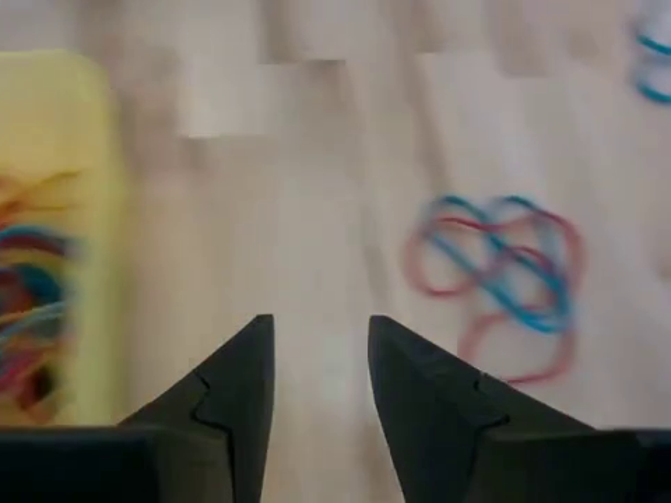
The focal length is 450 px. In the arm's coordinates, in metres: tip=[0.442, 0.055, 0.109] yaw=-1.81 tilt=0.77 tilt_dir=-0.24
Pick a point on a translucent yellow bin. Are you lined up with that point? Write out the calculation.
Translucent yellow bin: pixel (9, 111)
Spot straight below the gripper: (306, 387)
Error right in the image ~ -0.121 m
Error up in the image ~ 0.101 m
Image right, in the arm's axes = (cos(yaw), sin(yaw)) = (cos(-1.81), sin(-1.81)) = (-0.237, -0.972)
Image up, in the arm's axes = (-sin(yaw), cos(yaw)) = (0.972, -0.237)
Move = error right * image right + error up * image up = -0.121 * (-0.237, -0.972) + 0.101 * (0.972, -0.237) = (0.127, 0.094) m
Target = tip + move = (0.442, 0.055) + (0.127, 0.094) = (0.569, 0.149) m
Distance to move = sqrt(0.127**2 + 0.094**2) = 0.158 m
Lined up (within 0.02 m)? 0.158 >= 0.02, so no
